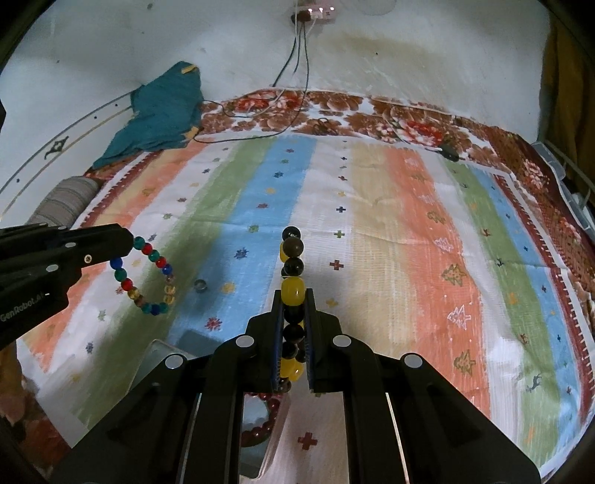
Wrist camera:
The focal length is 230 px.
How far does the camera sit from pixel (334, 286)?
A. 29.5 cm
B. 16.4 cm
A.
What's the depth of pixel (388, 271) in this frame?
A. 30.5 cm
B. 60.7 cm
A.
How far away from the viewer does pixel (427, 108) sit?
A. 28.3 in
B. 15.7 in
A.
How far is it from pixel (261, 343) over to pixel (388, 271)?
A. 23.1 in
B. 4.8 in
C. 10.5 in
C.
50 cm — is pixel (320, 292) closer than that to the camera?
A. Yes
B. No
A.
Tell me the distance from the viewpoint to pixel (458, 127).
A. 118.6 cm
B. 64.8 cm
B.
